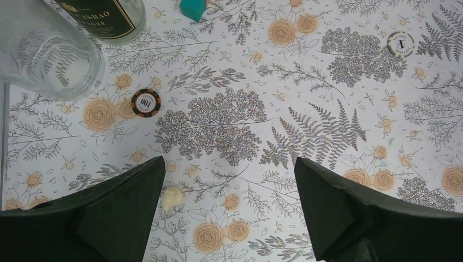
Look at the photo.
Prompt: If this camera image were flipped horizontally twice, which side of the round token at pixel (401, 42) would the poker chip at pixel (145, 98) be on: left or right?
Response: Left.

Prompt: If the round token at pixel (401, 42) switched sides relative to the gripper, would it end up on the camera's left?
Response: Yes.

